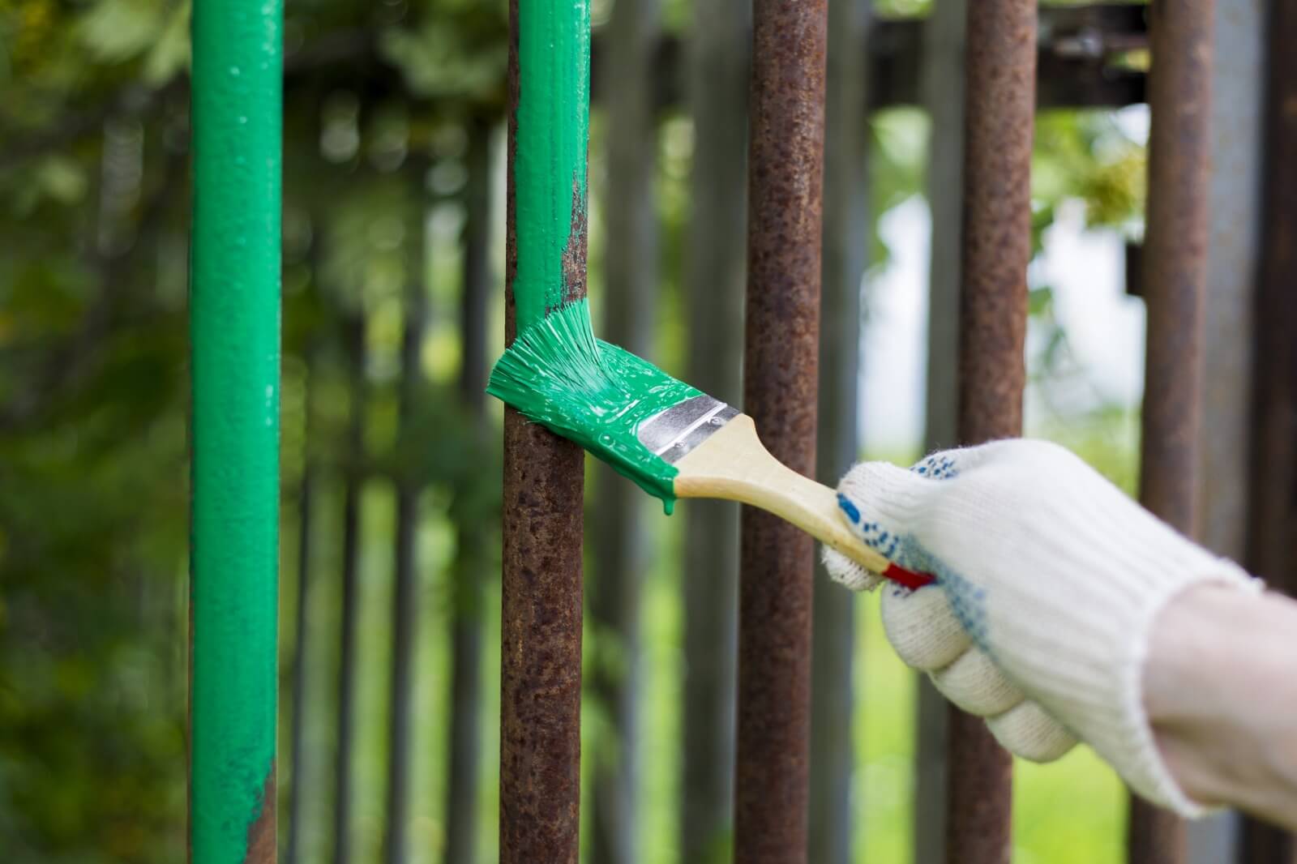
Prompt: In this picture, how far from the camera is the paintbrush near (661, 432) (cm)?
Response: 69 centimeters or so.

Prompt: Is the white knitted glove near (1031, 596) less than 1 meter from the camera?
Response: yes

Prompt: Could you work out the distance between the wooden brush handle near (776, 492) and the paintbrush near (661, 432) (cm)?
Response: Around 5 centimeters.

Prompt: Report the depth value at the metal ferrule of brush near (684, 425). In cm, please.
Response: Depth: 69 centimeters.

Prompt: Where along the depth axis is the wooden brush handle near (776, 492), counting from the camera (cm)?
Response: It's about 68 centimeters away.

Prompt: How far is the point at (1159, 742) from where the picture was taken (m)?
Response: It's about 0.60 meters away.

